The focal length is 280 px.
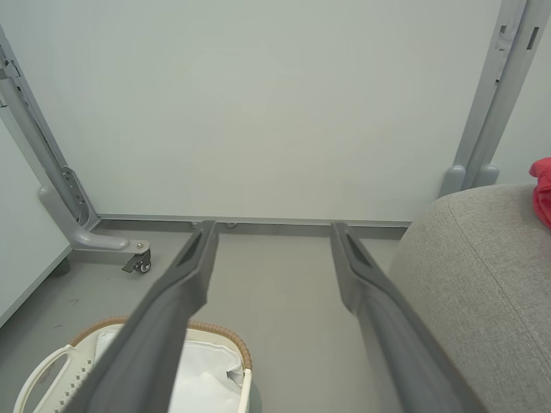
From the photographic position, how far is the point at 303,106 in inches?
22.77

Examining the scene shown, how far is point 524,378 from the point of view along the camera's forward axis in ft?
0.68

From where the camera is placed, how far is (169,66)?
0.55 metres

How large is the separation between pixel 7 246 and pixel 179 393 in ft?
1.54

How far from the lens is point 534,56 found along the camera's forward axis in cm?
48.6

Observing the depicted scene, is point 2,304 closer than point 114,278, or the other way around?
point 2,304

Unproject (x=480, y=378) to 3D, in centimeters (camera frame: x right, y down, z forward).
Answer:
(17.2, 14.5, 23.5)

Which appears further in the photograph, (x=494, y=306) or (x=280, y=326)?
(x=280, y=326)

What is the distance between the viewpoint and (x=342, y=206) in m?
0.71

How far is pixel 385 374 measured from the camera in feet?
0.21

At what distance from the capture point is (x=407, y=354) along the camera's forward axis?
63mm

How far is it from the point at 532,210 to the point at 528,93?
0.36 metres

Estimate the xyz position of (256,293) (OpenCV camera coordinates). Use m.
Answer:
(-0.043, 0.204, 0.652)

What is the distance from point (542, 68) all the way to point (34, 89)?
3.407ft

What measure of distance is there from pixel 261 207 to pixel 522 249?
1.785 ft

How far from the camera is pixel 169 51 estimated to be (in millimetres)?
538

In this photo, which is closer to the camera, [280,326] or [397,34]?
[397,34]

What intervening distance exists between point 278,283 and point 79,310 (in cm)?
47.9

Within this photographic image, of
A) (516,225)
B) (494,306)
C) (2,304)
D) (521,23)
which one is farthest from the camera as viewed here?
(2,304)

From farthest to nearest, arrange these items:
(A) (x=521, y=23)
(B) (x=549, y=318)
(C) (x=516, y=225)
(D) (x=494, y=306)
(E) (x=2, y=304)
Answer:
(E) (x=2, y=304), (A) (x=521, y=23), (C) (x=516, y=225), (D) (x=494, y=306), (B) (x=549, y=318)

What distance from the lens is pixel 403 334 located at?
0.07 m

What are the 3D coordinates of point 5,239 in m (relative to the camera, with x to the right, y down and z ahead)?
(-0.555, 0.068, 0.537)

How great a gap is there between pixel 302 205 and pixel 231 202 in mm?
187
